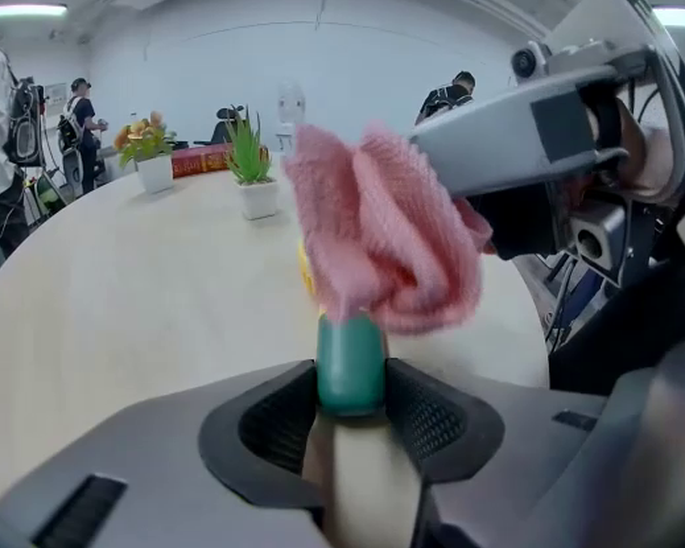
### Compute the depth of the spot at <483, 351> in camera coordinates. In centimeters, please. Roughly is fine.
Around 13 cm.

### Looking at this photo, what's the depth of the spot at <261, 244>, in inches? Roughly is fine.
Around 8 in.

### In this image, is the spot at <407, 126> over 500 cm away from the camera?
No.

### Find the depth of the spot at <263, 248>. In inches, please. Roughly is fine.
Around 8 in.

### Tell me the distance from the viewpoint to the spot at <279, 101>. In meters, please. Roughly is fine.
Around 1.76 m.

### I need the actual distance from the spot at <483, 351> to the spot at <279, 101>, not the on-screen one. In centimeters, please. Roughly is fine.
Around 271 cm.

